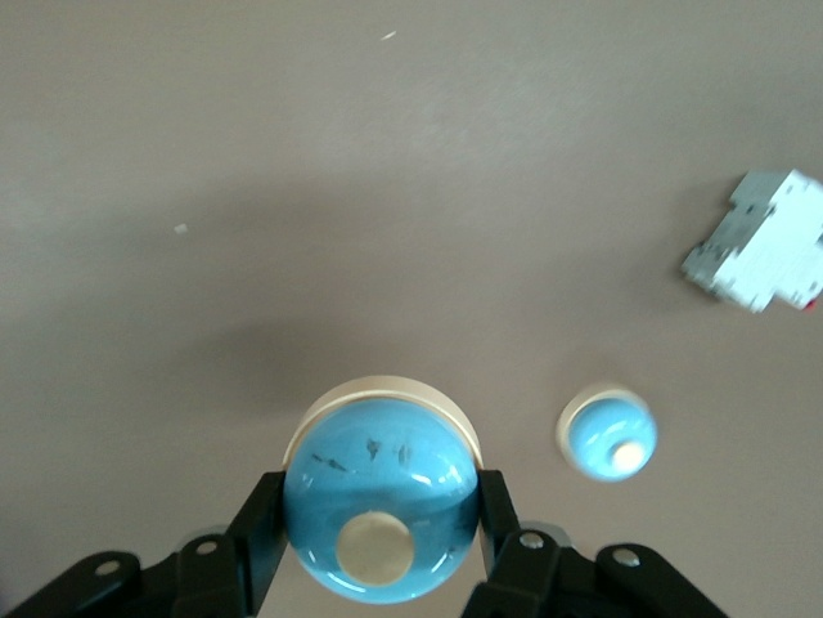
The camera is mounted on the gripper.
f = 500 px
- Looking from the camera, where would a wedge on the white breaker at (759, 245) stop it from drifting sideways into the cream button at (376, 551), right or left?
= left
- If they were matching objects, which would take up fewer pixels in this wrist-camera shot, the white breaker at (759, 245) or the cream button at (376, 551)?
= the white breaker
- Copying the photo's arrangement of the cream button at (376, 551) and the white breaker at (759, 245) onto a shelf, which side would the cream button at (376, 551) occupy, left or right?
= left
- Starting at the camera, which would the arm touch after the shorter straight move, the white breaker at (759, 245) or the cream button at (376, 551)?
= the cream button
